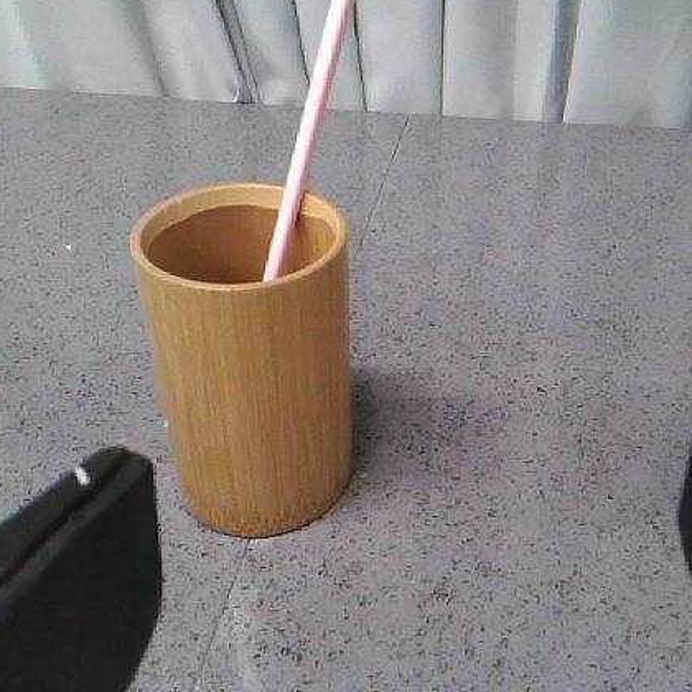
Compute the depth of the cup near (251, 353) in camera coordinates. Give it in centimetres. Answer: 29.7cm
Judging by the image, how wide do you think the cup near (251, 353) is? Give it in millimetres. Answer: 76mm
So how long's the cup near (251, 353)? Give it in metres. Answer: 0.150m
